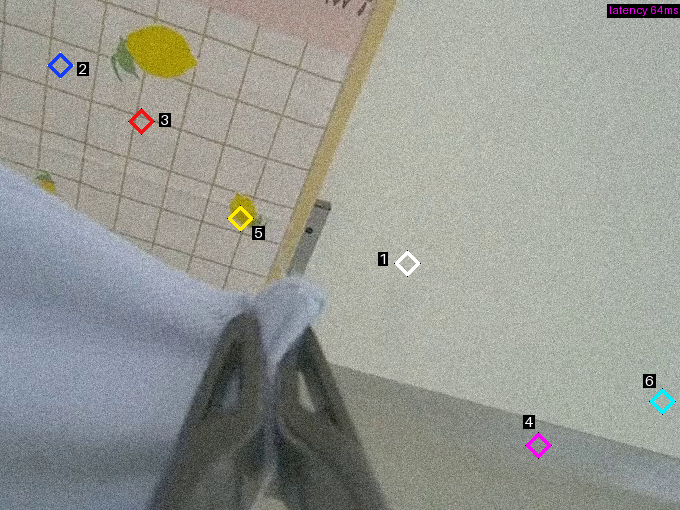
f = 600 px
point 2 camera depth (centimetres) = 58.9
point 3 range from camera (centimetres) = 62.5
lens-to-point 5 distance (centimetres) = 69.4
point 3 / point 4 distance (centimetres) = 96.7
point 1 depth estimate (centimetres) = 94.0
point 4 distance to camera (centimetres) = 120.4
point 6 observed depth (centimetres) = 111.6
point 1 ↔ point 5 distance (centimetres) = 33.3
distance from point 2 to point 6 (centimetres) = 108.5
